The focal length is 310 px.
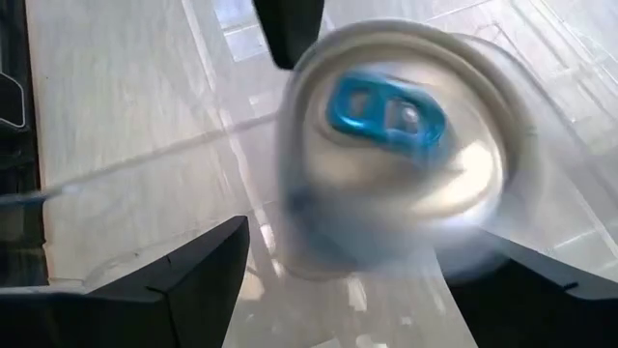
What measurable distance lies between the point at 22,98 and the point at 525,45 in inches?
15.45

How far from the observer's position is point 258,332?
0.18 m

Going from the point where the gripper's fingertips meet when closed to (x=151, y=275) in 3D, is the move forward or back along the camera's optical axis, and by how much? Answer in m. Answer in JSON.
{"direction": "back", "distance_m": 0.044}

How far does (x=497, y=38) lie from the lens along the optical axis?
0.26m

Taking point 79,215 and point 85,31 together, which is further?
point 85,31

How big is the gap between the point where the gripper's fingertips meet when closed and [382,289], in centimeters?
10.3

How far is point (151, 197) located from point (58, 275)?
7.3cm

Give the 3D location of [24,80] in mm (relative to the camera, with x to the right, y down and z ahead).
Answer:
(-229, -74, 244)

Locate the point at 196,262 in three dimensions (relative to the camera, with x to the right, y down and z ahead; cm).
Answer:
(-2.6, 2.0, 7.0)

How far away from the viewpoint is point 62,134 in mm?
233

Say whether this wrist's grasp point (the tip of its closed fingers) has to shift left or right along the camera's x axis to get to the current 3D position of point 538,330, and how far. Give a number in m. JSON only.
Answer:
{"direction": "right", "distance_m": 0.035}

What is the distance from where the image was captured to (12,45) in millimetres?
260

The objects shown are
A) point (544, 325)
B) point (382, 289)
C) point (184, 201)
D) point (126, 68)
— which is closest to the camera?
point (544, 325)

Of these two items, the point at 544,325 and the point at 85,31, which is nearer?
the point at 544,325

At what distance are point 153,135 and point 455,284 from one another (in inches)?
8.74

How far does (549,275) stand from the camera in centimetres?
6.3

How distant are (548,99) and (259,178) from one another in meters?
0.23

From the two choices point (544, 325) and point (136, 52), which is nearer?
point (544, 325)

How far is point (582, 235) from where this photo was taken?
0.658 ft

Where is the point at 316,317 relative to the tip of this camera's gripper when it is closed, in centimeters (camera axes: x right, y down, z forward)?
(-0.9, 6.7, 7.8)

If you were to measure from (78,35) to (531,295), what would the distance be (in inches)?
13.76

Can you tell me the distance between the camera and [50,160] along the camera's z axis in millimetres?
226

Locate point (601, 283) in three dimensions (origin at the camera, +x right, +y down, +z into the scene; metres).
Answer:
(0.057, 0.022, 0.061)

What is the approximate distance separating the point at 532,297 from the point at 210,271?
2.79 inches

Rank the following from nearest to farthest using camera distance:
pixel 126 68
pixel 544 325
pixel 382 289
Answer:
pixel 544 325 → pixel 382 289 → pixel 126 68

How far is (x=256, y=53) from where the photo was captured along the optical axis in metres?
0.25

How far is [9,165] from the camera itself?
0.22 m
